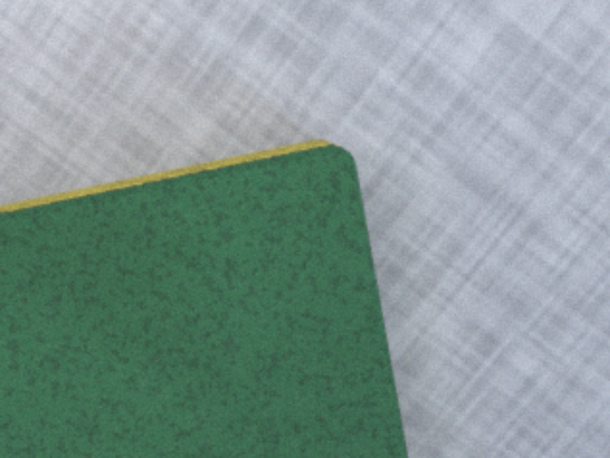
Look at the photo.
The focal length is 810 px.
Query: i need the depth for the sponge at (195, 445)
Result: 12.9 cm
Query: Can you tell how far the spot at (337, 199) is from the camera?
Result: 12.4 cm
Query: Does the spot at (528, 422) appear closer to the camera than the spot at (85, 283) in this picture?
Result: no
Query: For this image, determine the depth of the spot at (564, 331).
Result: 16.0 cm
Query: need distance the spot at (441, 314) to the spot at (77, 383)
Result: 7.0 cm
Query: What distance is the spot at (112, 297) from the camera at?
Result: 12.4 cm
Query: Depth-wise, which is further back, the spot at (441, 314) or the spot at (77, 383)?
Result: the spot at (441, 314)
